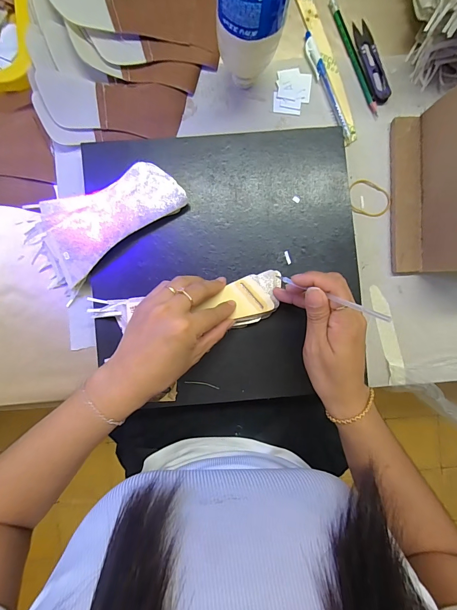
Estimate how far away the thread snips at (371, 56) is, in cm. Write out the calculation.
Edges: (354, 23), (381, 105)
True size across the line of sight ~ 10.3 cm
Apparent size = sqrt((381 - 354)**2 + (105 - 23)**2) = 86 px
Focal length ~ 310 px
Distance from the camera = focal length * true size / apparent size = 310 * 10.3 / 86 = 37.1 cm
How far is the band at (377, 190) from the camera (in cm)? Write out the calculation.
Edges: (350, 198), (390, 198)
True size across the line of sight ~ 4.9 cm
Apparent size = 390 - 350 = 40 px
Distance from the camera = focal length * true size / apparent size = 310 * 4.9 / 40 = 38.0 cm
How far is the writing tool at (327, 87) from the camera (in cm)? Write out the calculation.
Edges: (304, 36), (351, 141)
True size across the line of sight ~ 13.8 cm
Apparent size = sqrt((351 - 304)**2 + (141 - 36)**2) = 115 px
Distance from the camera = focal length * true size / apparent size = 310 * 13.8 / 115 = 37.2 cm
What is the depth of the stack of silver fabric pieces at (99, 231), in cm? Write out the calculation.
Edges: (40, 270), (159, 168)
True size across the line of sight ~ 17.8 cm
Apparent size = sqrt((159 - 40)**2 + (270 - 168)**2) = 157 px
Distance from the camera = focal length * true size / apparent size = 310 * 17.8 / 157 = 35.1 cm
